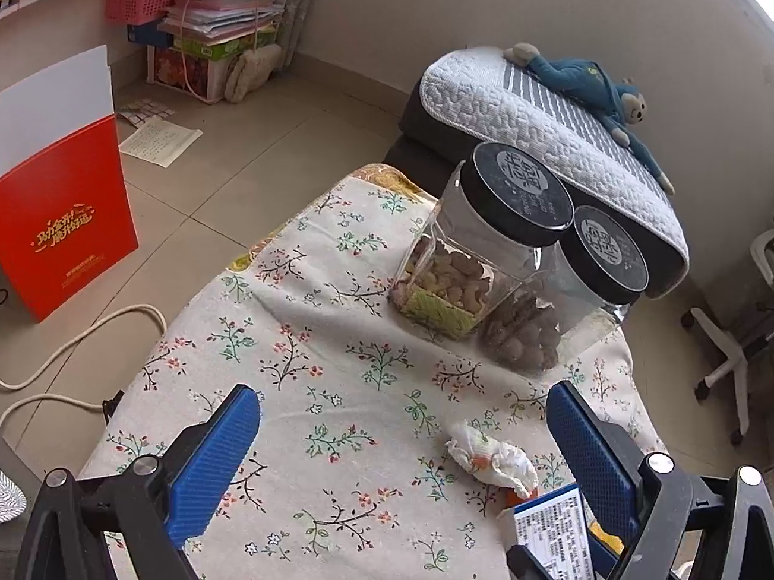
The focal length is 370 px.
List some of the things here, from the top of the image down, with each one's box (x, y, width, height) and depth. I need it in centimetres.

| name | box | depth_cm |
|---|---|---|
| stack of papers | [159, 4, 124, 36] | 61.3 |
| blue stuffed monkey | [504, 43, 170, 152] | 66.1 |
| paper sheet | [119, 116, 83, 52] | 70.9 |
| clear jar with black lid | [390, 142, 183, 196] | 23.5 |
| clear jar with black lid | [482, 205, 167, 169] | 25.6 |
| crumpled white plastic bag | [446, 423, 93, 77] | 25.6 |

